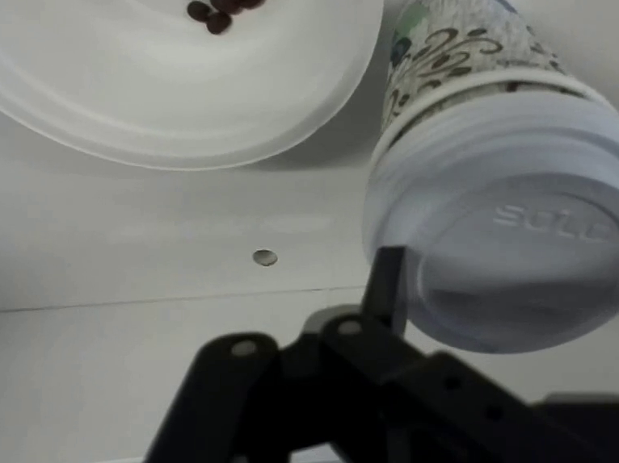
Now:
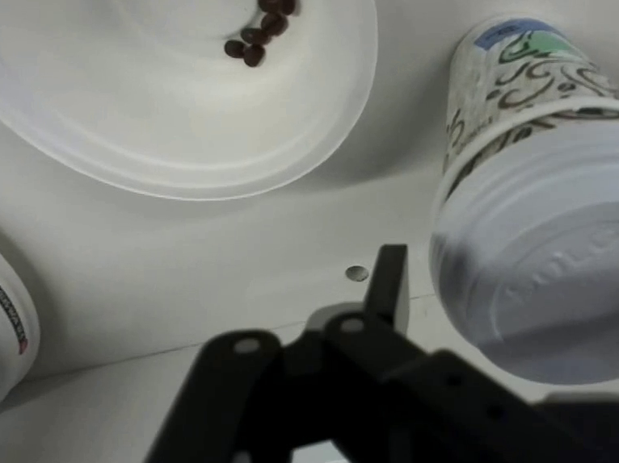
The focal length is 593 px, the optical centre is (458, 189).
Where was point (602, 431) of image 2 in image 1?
on the gripper
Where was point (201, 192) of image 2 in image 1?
[140, 157]
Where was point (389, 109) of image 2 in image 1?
[343, 105]
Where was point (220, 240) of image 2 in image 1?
[122, 201]
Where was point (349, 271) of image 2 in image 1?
[256, 254]
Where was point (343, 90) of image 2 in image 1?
[321, 86]
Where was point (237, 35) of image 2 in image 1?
out of view
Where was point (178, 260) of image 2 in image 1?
[67, 215]
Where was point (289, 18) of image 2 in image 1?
out of view
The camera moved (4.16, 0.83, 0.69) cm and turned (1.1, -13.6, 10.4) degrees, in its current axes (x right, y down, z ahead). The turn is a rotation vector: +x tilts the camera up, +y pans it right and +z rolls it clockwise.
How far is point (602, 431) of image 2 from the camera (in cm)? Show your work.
Match in image 1: it moves with the camera, so can't triangulate
Estimated depth ≈ 8.9 cm
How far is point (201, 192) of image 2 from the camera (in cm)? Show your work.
Match in image 1: (140, 157)
Lens distortion: small
Corrected for the turn = (140, 157) rotated by (-1.1, 13.6, -10.4) degrees = (303, 211)
Parallax in x = 303 − 201 = 102 px
Pixels from centre = 303 − 458 = -155 px
Depth = (focal length × move right − pixels from centre × move ahead) ÷ parallax = (593 × 4.16 − (-155) × 0.69) ÷ 102 = (2466.88 − (-106.95)) ÷ 102 = 2573.83 ÷ 102 = 25.2 cm
